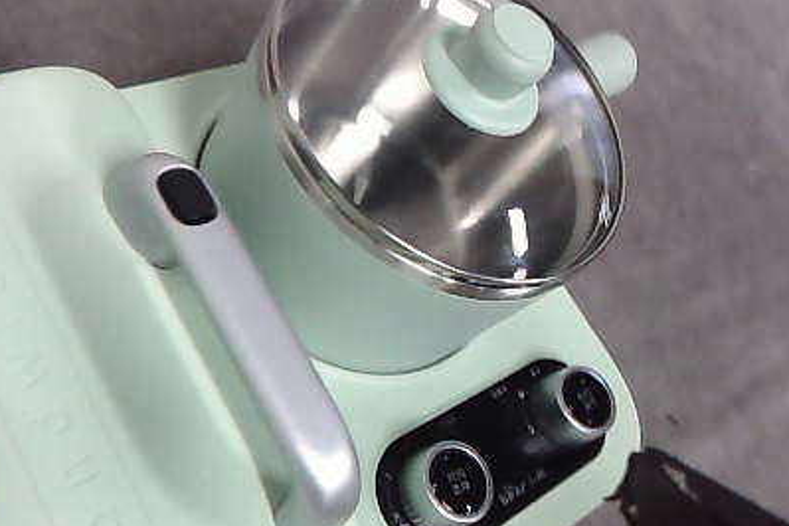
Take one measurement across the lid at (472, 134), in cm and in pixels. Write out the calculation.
True span ≈ 15.6 cm
Edges: (261, 33), (620, 205)
Apparent span = √((620 − 261)² + (205 − 33)²) = 398 px
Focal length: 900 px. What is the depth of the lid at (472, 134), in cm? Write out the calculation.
Distance from the camera = focal length × true span ÷ apparent span = 900 × 15.6 ÷ 398 = 35.3 cm
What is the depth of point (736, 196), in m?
0.644
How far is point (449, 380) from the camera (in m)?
0.397
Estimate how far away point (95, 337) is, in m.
0.301
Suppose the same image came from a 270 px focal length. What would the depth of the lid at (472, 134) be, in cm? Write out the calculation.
Distance from the camera = focal length × true span ÷ apparent span = 270 × 15.6 ÷ 398 = 10.6 cm
